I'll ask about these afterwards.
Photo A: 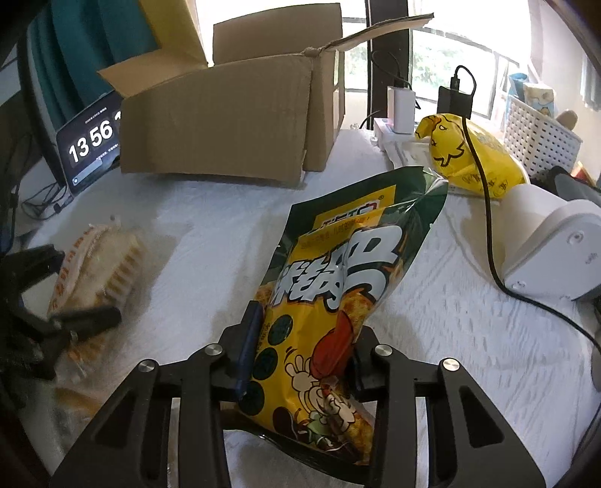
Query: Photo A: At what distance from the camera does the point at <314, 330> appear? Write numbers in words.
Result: Three inches.
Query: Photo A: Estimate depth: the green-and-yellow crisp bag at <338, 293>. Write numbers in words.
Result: Three inches.
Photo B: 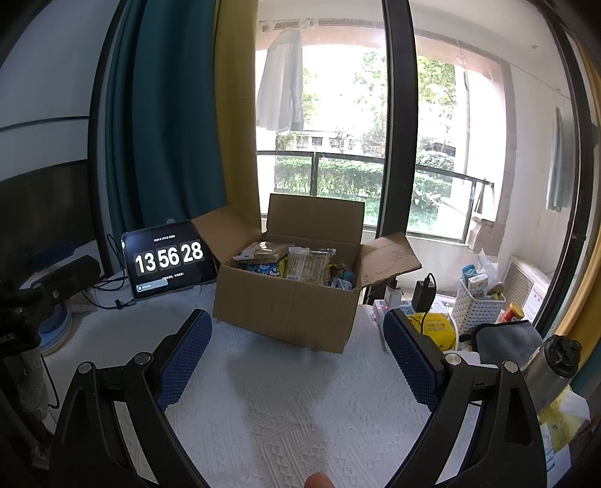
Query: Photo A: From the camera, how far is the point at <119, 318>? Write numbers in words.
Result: Five inches.
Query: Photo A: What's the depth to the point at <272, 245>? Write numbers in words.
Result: Seven inches.
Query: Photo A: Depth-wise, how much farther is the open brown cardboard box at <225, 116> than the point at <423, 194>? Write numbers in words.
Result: Four inches.
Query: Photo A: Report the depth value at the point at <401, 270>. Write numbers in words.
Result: Three inches.
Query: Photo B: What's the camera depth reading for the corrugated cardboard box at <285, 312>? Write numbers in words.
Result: Sixteen inches.
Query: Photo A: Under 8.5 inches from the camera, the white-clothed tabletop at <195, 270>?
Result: Yes.
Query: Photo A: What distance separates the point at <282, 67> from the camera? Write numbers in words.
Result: Six inches.
